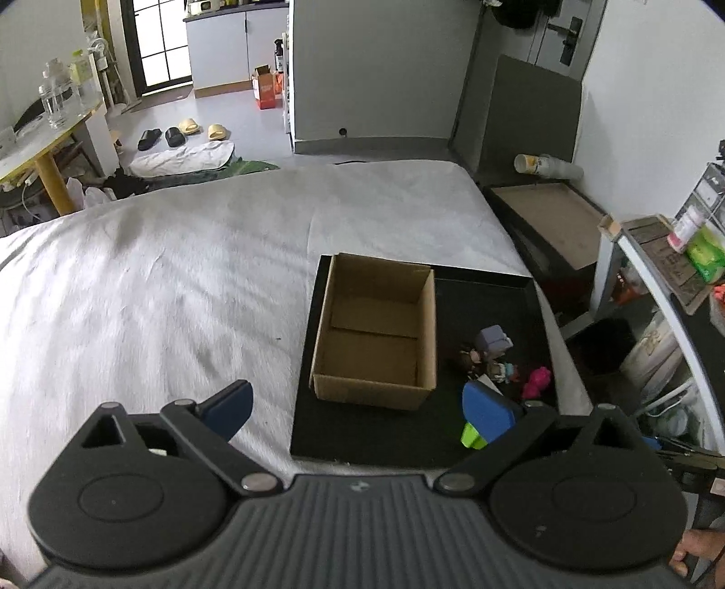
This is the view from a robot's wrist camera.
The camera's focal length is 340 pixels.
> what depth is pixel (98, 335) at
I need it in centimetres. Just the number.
49.1
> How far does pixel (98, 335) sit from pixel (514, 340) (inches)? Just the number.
29.8
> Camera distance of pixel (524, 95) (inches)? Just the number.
30.8
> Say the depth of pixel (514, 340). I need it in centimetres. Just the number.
54.1
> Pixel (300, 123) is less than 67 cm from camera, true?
Nope.
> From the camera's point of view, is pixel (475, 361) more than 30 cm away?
Yep.
